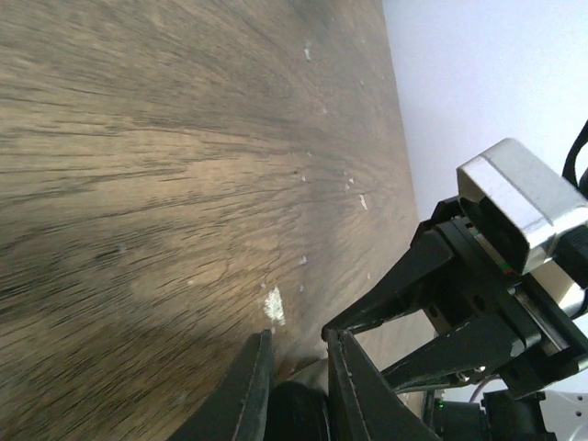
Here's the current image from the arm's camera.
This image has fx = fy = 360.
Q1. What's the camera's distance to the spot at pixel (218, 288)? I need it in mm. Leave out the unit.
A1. 137

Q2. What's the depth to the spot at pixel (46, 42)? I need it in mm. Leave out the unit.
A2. 90

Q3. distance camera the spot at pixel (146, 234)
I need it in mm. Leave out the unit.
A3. 109

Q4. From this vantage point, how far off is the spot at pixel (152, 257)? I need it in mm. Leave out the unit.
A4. 110

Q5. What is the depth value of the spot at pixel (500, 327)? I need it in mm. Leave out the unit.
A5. 159

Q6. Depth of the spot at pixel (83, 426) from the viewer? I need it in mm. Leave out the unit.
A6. 84

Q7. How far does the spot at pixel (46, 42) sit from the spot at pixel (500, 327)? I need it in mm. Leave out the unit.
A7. 192

